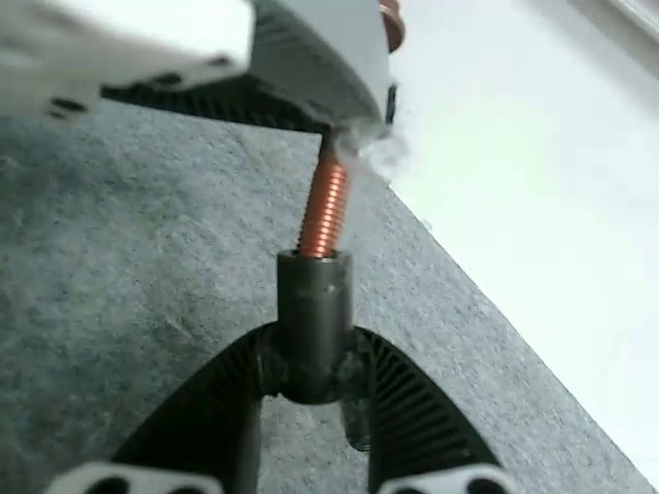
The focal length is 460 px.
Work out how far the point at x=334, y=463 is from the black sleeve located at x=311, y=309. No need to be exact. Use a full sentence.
The point at x=334, y=463 and the black sleeve located at x=311, y=309 sit about 13 cm from each other.

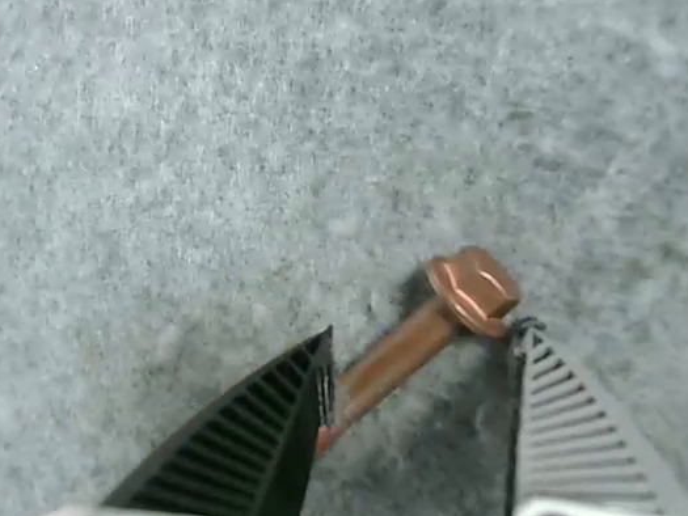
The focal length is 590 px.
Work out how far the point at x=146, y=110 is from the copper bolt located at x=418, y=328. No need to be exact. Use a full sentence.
The point at x=146, y=110 and the copper bolt located at x=418, y=328 sit about 9 cm from each other.

